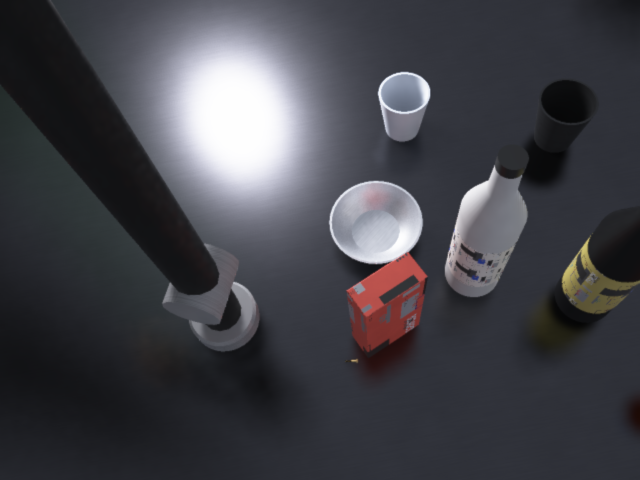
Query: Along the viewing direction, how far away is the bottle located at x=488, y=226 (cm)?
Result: 68.8
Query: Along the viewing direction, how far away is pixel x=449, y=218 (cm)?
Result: 92.2
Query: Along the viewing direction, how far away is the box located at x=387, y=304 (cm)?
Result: 68.9
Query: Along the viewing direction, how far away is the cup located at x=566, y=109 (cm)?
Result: 94.5
